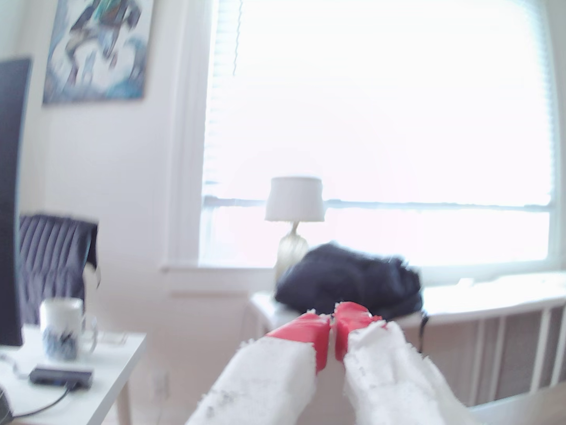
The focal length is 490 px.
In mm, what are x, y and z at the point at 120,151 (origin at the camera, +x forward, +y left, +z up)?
(1700, 604, 229)

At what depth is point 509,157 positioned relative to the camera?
198.3 centimetres

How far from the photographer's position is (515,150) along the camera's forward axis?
1988 millimetres

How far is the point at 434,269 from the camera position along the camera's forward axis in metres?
1.938

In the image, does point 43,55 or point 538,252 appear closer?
point 43,55

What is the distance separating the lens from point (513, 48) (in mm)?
1975

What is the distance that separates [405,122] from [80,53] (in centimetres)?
133.9

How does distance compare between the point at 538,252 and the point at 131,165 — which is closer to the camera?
the point at 131,165

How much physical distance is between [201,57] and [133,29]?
31.0 centimetres

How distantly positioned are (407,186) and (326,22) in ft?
2.447

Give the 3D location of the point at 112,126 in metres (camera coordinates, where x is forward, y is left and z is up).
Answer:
(1.691, 0.638, 0.324)

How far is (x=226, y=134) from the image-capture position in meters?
1.784

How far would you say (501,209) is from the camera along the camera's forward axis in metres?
1.985

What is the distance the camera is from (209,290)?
5.798 feet

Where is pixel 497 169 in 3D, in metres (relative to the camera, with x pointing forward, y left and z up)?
(1.975, -0.954, 0.199)

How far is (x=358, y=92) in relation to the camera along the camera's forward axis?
185.5cm

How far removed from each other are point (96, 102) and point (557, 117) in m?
2.110

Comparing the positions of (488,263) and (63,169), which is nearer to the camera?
(63,169)

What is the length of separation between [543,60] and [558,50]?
0.514 feet

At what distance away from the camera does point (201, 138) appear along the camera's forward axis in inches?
68.66

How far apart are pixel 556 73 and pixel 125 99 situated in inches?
80.67
